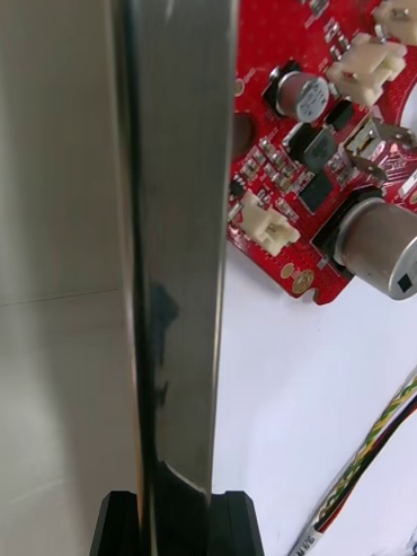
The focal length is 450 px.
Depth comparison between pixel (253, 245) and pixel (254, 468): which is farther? pixel (254, 468)
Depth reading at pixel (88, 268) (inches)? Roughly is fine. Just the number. 4
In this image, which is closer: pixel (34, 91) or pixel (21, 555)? pixel (34, 91)
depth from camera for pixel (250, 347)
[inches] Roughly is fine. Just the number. 5
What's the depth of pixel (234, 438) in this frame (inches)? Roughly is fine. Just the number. 6
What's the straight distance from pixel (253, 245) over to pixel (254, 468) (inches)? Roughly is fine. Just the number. 4
